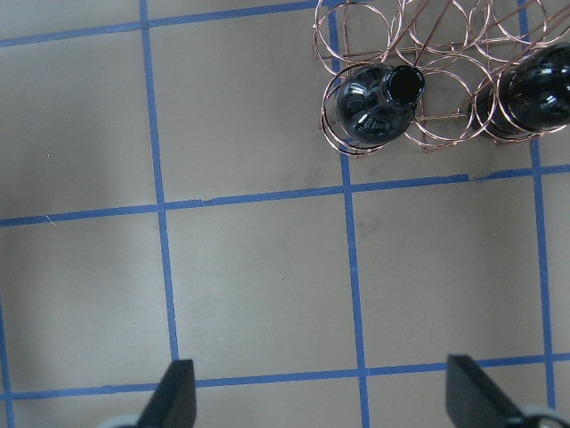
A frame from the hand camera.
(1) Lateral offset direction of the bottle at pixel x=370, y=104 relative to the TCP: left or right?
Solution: right
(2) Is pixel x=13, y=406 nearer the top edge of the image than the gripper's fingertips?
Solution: No
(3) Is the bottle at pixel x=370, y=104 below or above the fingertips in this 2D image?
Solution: Above
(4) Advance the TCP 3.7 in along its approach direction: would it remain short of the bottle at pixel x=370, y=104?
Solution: Yes
